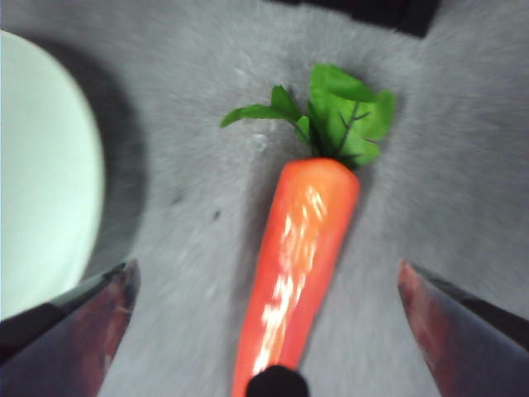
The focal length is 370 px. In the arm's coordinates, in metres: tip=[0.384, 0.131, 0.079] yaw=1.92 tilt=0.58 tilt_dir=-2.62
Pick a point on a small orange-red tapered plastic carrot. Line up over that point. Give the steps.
Small orange-red tapered plastic carrot: at (297, 240)
Going straight down, the gripper lands at: (277, 269)
Error right in the picture ≈ 0.009 m
Error up in the picture ≈ 0.013 m
Picture right, in the arm's axes = (cos(yaw), sin(yaw)) = (cos(1.92), sin(1.92)) = (-0.342, 0.940)
Picture up, in the arm's axes = (-sin(yaw), cos(yaw)) = (-0.940, -0.342)
Move = error right · picture right + error up · picture up = 0.009 · (-0.342, 0.940) + 0.013 · (-0.940, -0.342) = (-0.015, 0.004) m
Goal = tip + move = (0.384, 0.131) + (-0.015, 0.004) = (0.369, 0.135) m
Distance to move = √((-0.015)² + 0.004²) = 0.016 m
Lined up before the move (within 0.02 m)? 0.016 < 0.02, so yes
